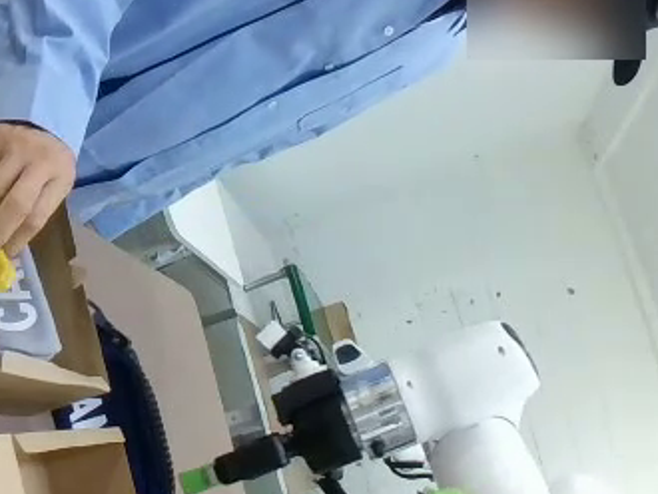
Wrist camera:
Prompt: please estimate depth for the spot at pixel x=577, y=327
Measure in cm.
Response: 356.0 cm

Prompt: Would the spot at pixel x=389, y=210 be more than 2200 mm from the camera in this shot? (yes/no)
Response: yes

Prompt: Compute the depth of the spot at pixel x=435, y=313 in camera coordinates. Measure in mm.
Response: 3656 mm

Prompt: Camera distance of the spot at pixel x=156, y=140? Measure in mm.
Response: 818 mm

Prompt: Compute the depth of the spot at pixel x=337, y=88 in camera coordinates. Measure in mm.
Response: 841 mm

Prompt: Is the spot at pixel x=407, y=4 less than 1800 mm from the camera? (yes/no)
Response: yes

